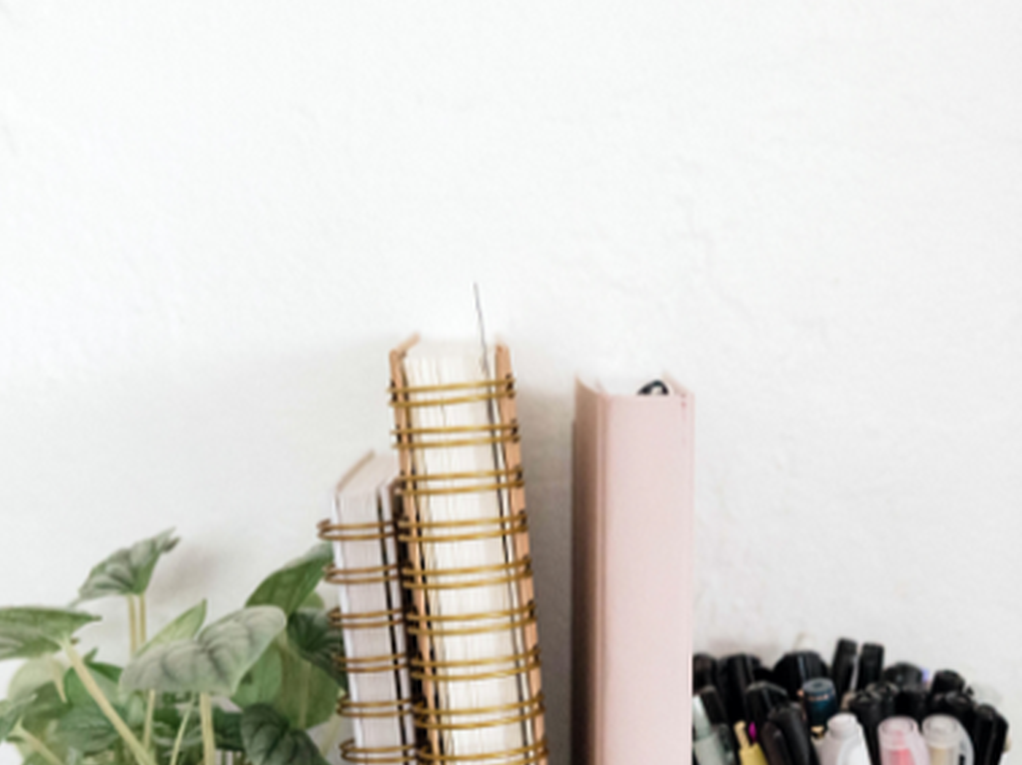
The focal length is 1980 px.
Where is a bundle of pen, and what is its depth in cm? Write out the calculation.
Pixel: (839, 755)
Opposite edges: (696, 747), (999, 763)
Apparent span = sqrt((999 - 696)^2 + (763 - 747)^2) = 303 px
Actual span ≈ 9.4 cm
Distance = focal length * actual span / apparent span = 1980 * 9.4 / 303 = 61.4 cm
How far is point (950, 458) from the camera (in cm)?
71.3
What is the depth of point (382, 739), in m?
0.603
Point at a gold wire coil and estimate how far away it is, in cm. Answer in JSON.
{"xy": [482, 760], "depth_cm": 59.7}
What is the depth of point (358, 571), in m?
0.601
